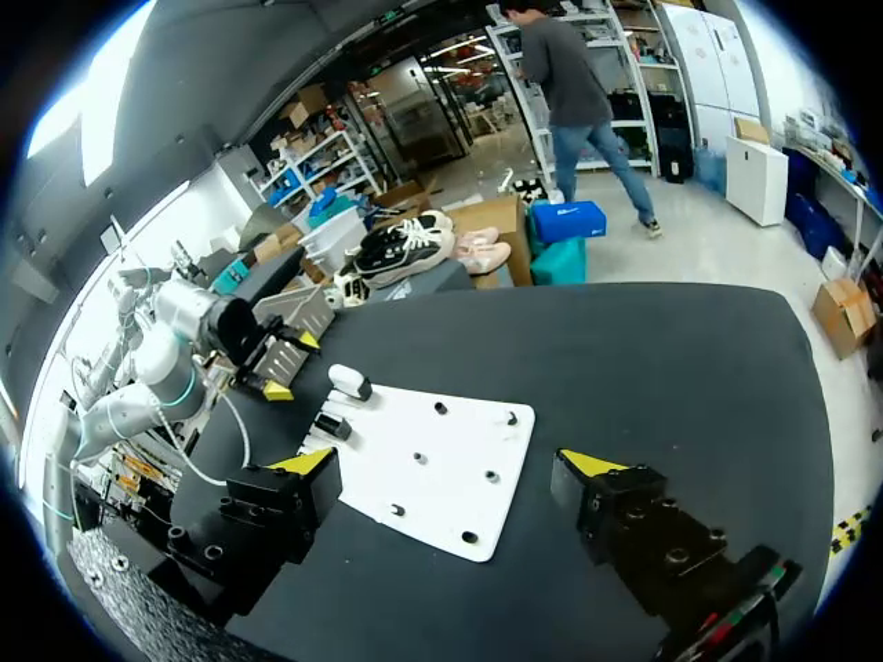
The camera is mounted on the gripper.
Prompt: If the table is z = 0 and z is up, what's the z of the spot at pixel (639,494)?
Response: Approximately 18.0 cm.

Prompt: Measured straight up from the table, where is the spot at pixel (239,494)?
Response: Approximately 22.0 cm.

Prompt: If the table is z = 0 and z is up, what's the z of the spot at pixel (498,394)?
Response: Approximately 0.0 cm.

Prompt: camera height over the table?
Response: Approximately 26.3 cm.

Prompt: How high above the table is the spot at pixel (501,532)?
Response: Approximately 0.0 cm.

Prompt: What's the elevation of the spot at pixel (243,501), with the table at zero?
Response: Approximately 21.9 cm.

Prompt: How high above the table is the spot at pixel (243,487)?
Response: Approximately 22.1 cm.

